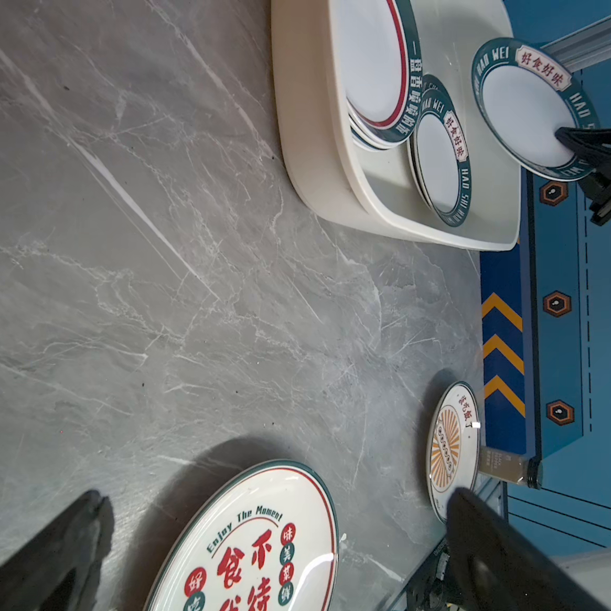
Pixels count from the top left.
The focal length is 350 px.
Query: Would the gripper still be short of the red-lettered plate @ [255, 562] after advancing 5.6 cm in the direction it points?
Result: yes
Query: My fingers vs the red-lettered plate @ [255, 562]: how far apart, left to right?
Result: left by 1.7 cm
